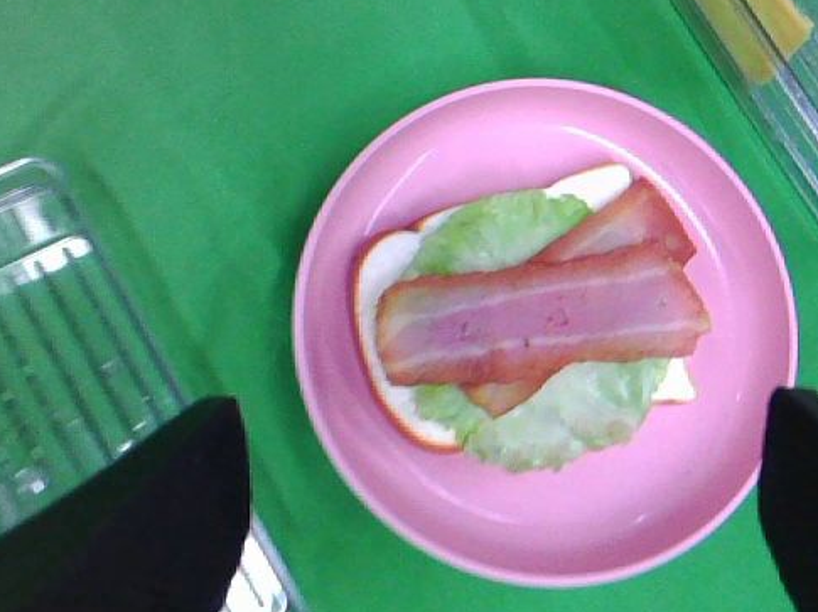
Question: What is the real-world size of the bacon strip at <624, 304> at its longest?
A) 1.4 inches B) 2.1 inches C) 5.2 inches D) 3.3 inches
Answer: C)

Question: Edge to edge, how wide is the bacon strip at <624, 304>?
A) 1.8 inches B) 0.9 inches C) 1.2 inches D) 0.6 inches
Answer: A)

